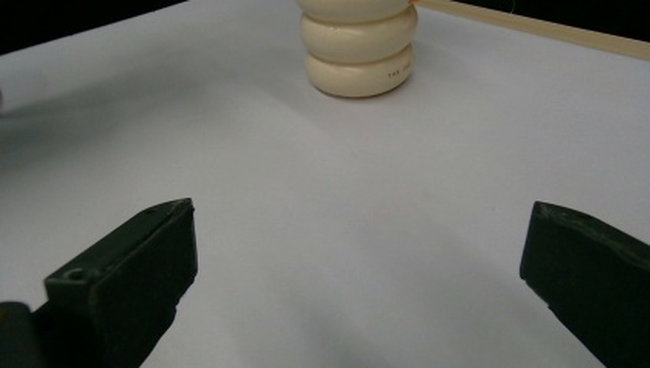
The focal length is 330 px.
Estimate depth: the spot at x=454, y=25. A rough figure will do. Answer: 39 centimetres
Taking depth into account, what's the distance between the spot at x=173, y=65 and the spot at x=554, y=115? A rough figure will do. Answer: 39 centimetres
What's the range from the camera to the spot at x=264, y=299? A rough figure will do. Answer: 18 centimetres
